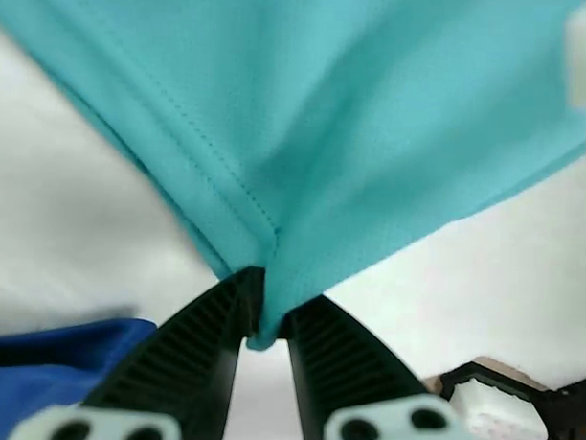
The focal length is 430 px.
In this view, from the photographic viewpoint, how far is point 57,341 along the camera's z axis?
158 millimetres

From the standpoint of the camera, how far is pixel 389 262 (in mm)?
164

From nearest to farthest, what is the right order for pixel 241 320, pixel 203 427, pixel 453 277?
pixel 203 427 < pixel 241 320 < pixel 453 277

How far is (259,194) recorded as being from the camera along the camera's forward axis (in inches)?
5.29

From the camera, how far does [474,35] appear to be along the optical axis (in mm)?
119

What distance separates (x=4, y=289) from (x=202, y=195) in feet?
0.270

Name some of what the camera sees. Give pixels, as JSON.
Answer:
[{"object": "blue cloth", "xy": [41, 359]}]

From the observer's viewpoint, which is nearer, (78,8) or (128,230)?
(78,8)

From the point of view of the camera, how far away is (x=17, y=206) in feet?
0.432

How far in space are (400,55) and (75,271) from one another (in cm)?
12.5

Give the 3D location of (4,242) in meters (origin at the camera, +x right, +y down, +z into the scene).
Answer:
(-0.093, 0.007, 0.139)

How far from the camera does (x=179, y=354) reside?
93 millimetres

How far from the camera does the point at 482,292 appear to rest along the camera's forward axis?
0.592ft

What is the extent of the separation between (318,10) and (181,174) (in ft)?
0.190

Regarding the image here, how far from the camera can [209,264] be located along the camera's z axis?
5.70 inches

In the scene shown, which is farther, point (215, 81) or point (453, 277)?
point (453, 277)

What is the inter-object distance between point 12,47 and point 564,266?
0.659 ft

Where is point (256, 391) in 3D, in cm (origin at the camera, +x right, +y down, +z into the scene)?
(-1.7, 7.9, 20.3)
